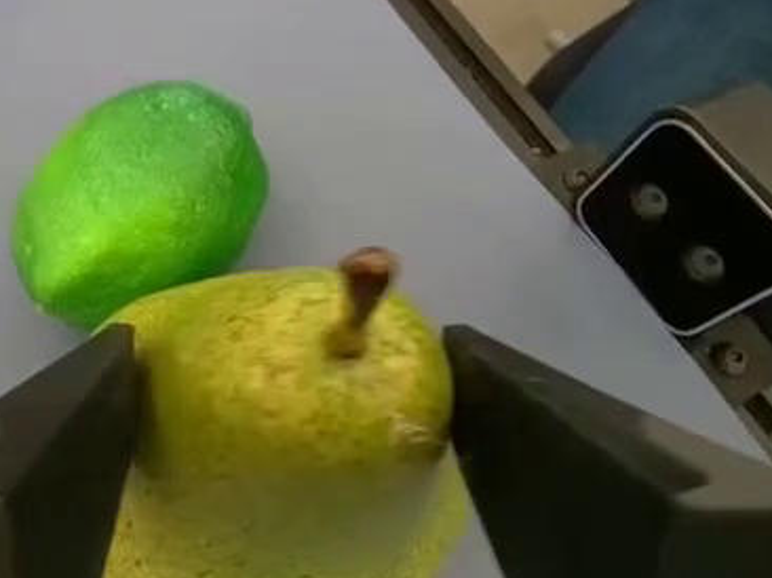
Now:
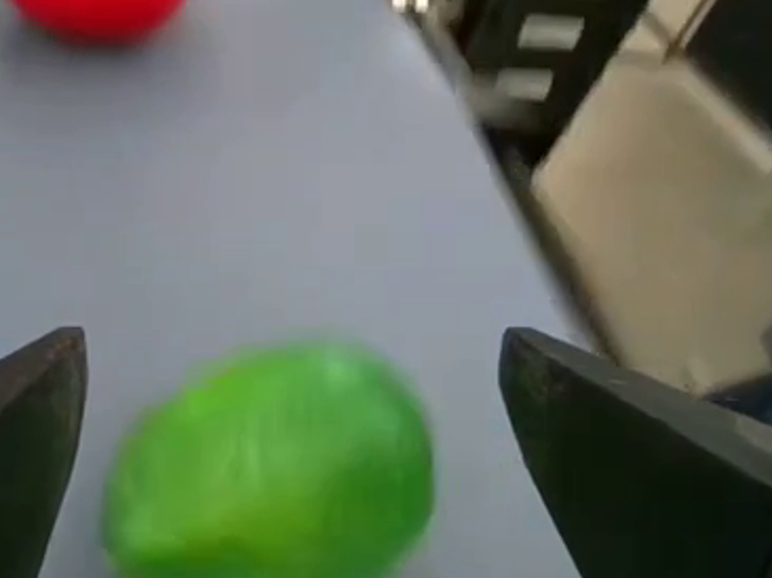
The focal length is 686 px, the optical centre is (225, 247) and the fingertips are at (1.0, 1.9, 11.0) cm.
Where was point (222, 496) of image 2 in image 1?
[93, 226]
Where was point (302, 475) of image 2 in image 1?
[155, 187]
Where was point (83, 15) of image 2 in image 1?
out of view
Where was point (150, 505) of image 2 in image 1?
[45, 254]
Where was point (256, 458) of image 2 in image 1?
[111, 188]
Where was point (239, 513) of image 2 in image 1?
[108, 233]
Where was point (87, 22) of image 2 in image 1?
out of view
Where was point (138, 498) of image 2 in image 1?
[35, 253]
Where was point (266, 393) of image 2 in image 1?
[109, 139]
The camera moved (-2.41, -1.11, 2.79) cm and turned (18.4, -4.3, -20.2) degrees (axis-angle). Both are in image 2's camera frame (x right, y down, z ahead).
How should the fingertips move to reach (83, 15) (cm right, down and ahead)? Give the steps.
Match in image 1: out of view, so can't triangulate
Depth by eye: about 24.5 cm
Right of the camera = (x - centre x) * depth / focal length = (83 - 225) * 24.5 / 686 = -5.1 cm
Down from the camera = (y - centre y) * depth / focal length = (15 - 247) * 24.5 / 686 = -8.3 cm
From the fingertips = (right, down, depth) - fingertips = (-5.1, -8.3, 24.5) - (1.0, 1.9, 11.0) = (-6.1, -10.2, 13.5) cm
Between the fingers? no
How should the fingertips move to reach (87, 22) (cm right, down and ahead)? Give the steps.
Match in image 1: out of view, so can't triangulate
Depth by eye: about 24.7 cm
Right of the camera = (x - centre x) * depth / focal length = (87 - 225) * 24.7 / 686 = -5.0 cm
Down from the camera = (y - centre y) * depth / focal length = (22 - 247) * 24.7 / 686 = -8.1 cm
From the fingertips = (right, down, depth) - fingertips = (-5.0, -8.1, 24.7) - (1.0, 1.9, 11.0) = (-6.0, -10.0, 13.7) cm
Between the fingers? no
